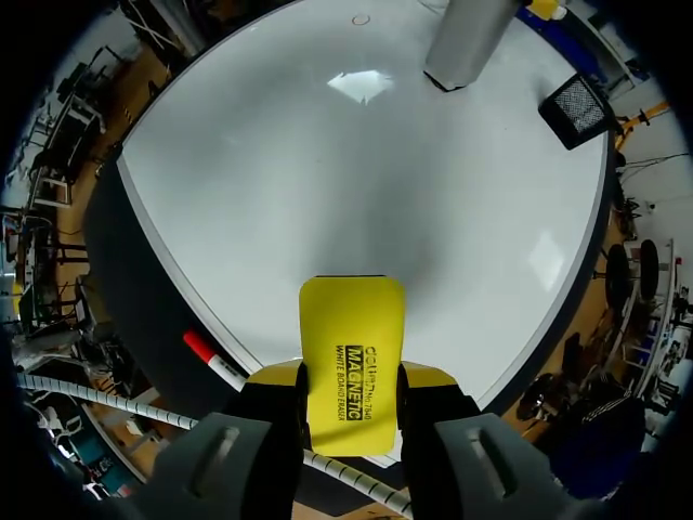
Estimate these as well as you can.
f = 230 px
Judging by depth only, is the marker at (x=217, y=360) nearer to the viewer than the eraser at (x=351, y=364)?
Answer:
nope
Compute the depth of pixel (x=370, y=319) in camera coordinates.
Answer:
roughly 10 cm
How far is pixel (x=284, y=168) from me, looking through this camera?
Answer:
roughly 18 cm
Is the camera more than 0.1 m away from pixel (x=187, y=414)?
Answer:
yep
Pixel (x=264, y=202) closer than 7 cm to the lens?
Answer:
nope
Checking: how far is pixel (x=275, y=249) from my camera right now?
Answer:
roughly 17 cm
